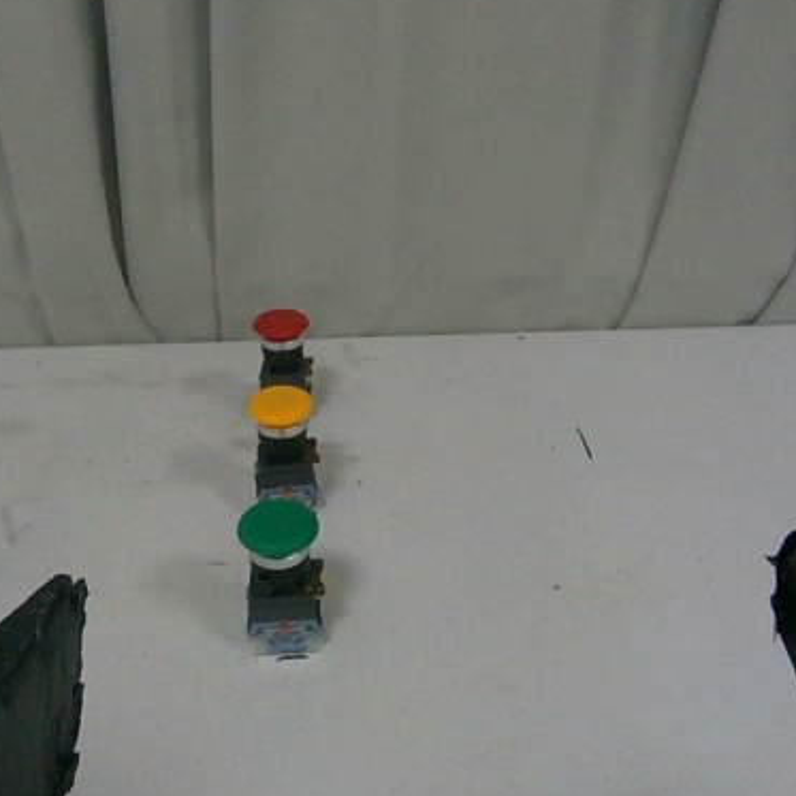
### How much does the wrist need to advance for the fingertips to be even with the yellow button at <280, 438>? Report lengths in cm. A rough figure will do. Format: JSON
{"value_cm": 33}

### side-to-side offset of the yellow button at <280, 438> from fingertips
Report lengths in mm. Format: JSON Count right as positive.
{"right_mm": -36}

